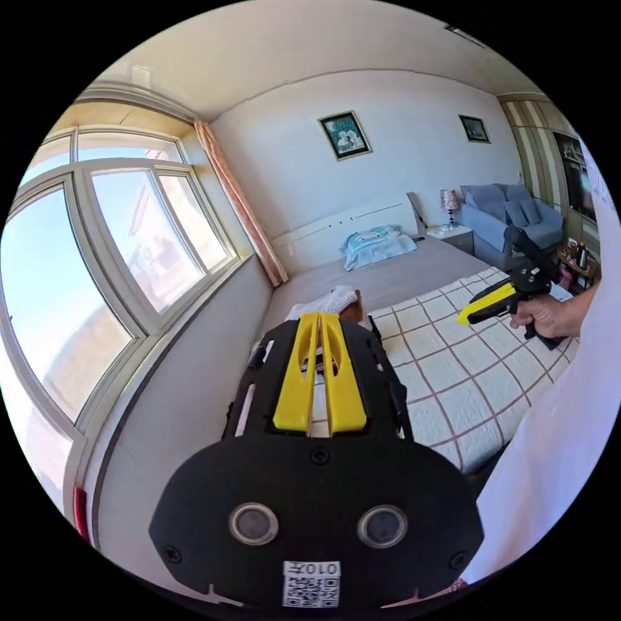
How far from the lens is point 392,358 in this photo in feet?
2.154

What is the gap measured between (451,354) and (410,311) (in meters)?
0.347

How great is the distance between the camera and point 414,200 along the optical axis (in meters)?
1.971

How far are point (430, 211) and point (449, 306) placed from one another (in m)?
2.181

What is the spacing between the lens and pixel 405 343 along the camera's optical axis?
0.691 meters

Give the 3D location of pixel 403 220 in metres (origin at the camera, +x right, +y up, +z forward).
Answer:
(1.215, 1.280, 2.066)

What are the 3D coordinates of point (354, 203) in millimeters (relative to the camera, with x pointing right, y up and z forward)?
(514, 1408, 1980)

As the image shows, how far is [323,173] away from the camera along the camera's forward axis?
177.2 centimetres

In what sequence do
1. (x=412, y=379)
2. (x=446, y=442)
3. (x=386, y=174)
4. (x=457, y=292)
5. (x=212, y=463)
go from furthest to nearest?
(x=386, y=174), (x=457, y=292), (x=412, y=379), (x=446, y=442), (x=212, y=463)

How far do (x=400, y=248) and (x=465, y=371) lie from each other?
5.187 feet

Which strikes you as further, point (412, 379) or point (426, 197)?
point (426, 197)

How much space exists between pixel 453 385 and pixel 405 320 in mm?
411

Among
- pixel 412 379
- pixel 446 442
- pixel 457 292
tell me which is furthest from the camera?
pixel 457 292

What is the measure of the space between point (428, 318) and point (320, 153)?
85.60 inches

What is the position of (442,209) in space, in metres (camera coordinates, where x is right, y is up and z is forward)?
(1.883, 1.564, 1.976)

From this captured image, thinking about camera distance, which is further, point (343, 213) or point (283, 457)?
point (343, 213)

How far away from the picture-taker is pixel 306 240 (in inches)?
87.99

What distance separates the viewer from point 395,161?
1.662 meters

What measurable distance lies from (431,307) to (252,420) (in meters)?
0.969

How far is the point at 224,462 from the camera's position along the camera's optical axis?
0.139ft

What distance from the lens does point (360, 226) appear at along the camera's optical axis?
212.7 centimetres

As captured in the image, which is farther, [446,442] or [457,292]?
[457,292]

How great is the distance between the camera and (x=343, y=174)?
179.0 cm
